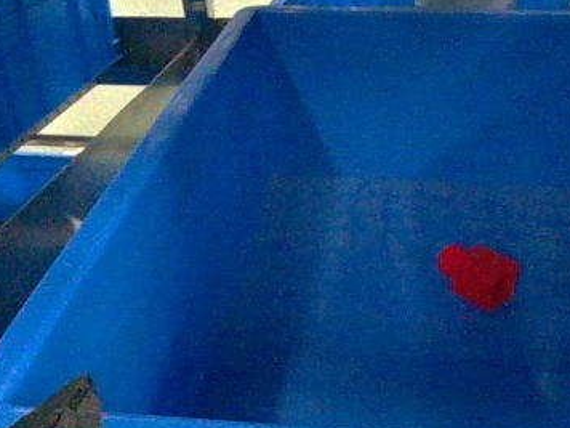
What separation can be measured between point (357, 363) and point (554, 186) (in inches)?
12.33

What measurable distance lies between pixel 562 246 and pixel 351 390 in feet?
0.826

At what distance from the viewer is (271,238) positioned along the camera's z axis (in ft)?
1.899

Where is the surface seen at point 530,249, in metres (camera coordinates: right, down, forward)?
(0.215, 0.031, 0.550)

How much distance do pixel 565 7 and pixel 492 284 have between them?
1.316 ft

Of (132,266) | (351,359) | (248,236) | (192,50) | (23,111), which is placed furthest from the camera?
(192,50)

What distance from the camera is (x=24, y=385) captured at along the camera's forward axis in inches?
8.59

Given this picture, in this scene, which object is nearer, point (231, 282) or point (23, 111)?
point (231, 282)

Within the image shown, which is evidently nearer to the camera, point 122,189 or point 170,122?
point 122,189

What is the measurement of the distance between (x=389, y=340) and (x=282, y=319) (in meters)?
0.084

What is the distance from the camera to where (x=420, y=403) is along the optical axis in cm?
41.9

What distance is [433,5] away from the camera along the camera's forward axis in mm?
853

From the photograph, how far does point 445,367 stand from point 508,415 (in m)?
0.054

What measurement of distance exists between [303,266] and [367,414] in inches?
6.40

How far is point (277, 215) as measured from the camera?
60.7 centimetres

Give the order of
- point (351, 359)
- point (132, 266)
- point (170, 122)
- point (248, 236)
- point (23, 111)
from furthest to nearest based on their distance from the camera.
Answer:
point (23, 111)
point (248, 236)
point (351, 359)
point (170, 122)
point (132, 266)

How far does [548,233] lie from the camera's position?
1.871 ft

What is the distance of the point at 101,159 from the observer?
0.682m

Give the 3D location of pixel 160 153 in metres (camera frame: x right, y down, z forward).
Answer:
(-0.067, -0.033, 0.353)

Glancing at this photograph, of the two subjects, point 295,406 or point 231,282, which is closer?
point 295,406

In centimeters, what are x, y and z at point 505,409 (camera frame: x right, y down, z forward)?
(14.6, 13.0, 41.0)

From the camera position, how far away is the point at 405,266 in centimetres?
53.9

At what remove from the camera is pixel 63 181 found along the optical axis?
60.5 centimetres
